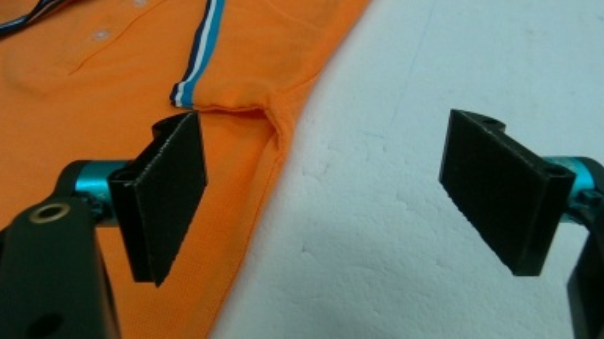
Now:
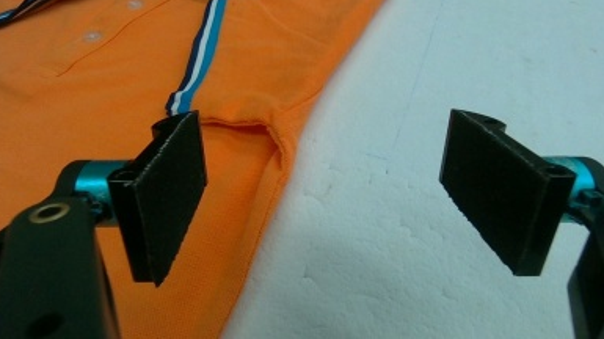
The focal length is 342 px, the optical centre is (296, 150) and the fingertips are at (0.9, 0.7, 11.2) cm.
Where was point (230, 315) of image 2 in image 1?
[231, 287]
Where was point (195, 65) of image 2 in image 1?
[197, 56]
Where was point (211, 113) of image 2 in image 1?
[212, 101]
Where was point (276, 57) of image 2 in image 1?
[275, 43]
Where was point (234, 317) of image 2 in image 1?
[235, 289]
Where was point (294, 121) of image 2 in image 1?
[290, 104]
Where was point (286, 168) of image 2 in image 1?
[283, 149]
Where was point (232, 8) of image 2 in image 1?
out of view
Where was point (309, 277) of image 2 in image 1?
[307, 250]
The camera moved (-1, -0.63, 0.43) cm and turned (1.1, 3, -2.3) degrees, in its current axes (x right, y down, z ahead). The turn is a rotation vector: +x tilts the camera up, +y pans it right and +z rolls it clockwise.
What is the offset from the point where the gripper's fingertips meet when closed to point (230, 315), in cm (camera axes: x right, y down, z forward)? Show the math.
Same point in image 1: (231, 287)
Lens distortion: small
Without the rotation = (231, 287) rotated by (-1.1, -3, 2.3) degrees = (206, 293)
Shift in x = 206 - 230 = -24 px
Pixels from centre = 206 - 296 = -90 px
Depth = (focal length · move right - pixels from centre · move ahead) / shift = (342 · (-1) - (-90) · 0.43) / (-24) = (-342 - (-38.7)) / (-24) = -303.3 / (-24) = 12.6 cm
Right of the camera = (x - centre x) · depth / focal length = (230 - 296) · 12.6 / 342 = -2.4 cm
Down from the camera = (y - centre y) · depth / focal length = (315 - 150) · 12.6 / 342 = 6.1 cm
Offset = (right, down, depth) - fingertips = (-2.4, 6.1, 12.6) - (0.9, 0.7, 11.2) = (-3.3, 5.4, 1.4) cm
Would the fingertips close on that exact spot? no
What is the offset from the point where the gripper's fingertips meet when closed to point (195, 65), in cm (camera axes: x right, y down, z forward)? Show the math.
Same point in image 1: (197, 56)
Lens distortion: small
Without the rotation = (197, 56) rotated by (-1.1, -3, 2.3) degrees = (182, 57)
Shift in x = 182 - 195 = -13 px
Pixels from centre = 182 - 296 = -114 px
Depth = (focal length · move right - pixels from centre · move ahead) / shift = (342 · (-1) - (-114) · 0.43) / (-13) = (-342 - (-49.02)) / (-13) = -292.98 / (-13) = 22.5 cm
Right of the camera = (x - centre x) · depth / focal length = (195 - 296) · 22.5 / 342 = -6.6 cm
Down from the camera = (y - centre y) · depth / focal length = (65 - 150) · 22.5 / 342 = -5.6 cm
Offset = (right, down, depth) - fingertips = (-6.6, -5.6, 22.5) - (0.9, 0.7, 11.2) = (-7.5, -6.3, 11.3) cm
Would the fingertips close on that exact spot? no
